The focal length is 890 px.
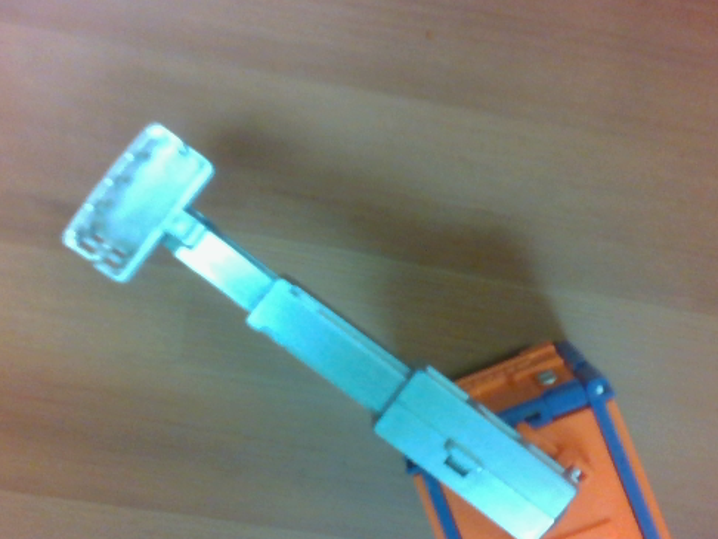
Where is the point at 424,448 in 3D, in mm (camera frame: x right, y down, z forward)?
(14, 37, 187)

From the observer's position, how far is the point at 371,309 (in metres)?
0.259

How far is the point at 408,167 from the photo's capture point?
24.9 cm

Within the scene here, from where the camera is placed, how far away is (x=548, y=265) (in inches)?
10.23

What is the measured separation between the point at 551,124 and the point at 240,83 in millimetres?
86

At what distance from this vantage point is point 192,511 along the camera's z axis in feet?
0.893

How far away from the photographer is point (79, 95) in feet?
0.776

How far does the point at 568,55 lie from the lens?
9.62 inches

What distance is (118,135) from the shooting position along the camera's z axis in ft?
0.788

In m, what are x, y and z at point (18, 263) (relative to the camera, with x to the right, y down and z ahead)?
(-0.093, -0.002, 0.247)

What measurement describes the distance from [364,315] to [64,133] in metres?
0.096

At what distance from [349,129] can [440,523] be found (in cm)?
10.7

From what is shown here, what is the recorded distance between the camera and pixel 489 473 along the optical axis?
18.7 centimetres

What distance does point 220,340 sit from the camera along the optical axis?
0.258 meters

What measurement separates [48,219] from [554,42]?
14.5cm

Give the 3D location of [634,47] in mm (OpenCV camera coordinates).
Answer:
(74, -60, 244)

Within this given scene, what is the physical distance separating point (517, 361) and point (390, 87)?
83 mm

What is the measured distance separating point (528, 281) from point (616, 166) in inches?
1.60
